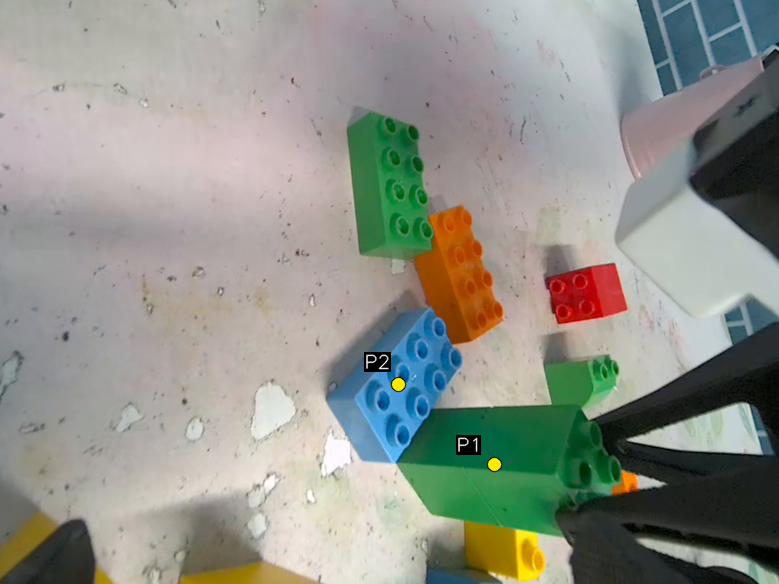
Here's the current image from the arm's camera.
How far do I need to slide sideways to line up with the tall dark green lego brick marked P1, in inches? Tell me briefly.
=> Estimate: 2.4 inches right.
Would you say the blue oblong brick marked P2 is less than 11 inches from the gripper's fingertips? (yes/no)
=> Yes.
